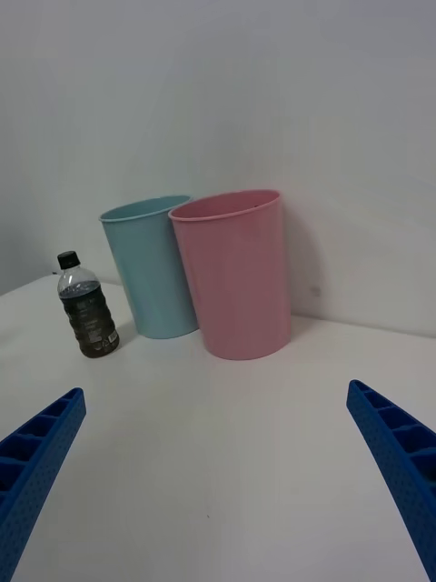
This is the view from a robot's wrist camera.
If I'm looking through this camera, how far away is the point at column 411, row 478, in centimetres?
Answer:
9.4
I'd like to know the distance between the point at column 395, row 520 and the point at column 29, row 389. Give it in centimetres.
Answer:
51.3
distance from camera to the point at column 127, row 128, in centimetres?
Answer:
67.6
